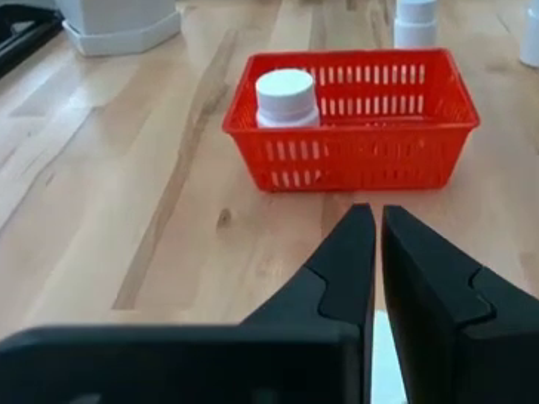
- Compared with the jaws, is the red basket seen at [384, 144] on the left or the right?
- Right, that's it.
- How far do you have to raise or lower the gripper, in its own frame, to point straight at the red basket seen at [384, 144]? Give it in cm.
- In the end effector's frame, the vertical correction needed to align with the red basket seen at [384, 144] is 4.7 cm down.
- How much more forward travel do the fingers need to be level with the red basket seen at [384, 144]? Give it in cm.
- The red basket seen at [384, 144] is 18.3 cm ahead.
